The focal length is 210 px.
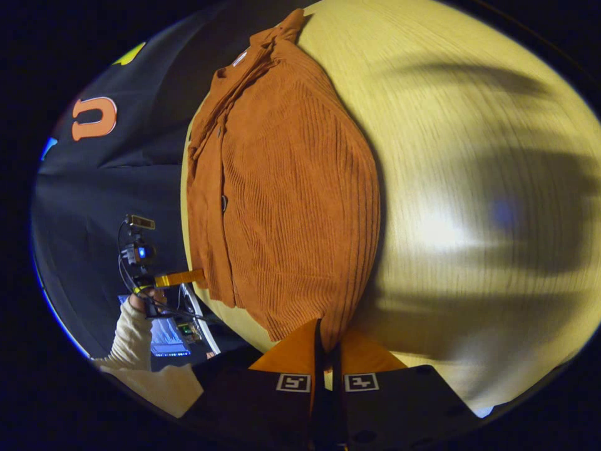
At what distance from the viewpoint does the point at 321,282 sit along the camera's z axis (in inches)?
4.80

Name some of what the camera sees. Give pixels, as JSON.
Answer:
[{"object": "cream knitted sleeve", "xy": [130, 338]}, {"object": "lit laptop screen", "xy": [167, 335]}]

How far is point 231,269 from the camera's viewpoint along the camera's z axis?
24.3 cm

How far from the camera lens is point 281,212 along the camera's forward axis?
0.487 feet

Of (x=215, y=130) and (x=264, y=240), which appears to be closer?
(x=264, y=240)

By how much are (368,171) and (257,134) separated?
13.0 cm

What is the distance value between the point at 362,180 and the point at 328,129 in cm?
4.4

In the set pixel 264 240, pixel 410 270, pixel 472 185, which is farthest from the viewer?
pixel 264 240

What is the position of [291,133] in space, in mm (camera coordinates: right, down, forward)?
(-9, -75, 131)

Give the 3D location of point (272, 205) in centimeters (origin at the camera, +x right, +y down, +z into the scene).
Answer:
(-2.3, -1.8, 15.7)

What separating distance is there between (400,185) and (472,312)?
81mm

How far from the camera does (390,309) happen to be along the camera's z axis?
9.5 cm

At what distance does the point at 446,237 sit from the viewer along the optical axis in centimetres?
7.1

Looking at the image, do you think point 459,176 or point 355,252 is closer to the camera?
point 459,176

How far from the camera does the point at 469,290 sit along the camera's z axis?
62 mm

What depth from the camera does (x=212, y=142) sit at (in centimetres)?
28.7

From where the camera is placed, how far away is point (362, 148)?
0.301 feet

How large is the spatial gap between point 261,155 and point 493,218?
0.563 ft
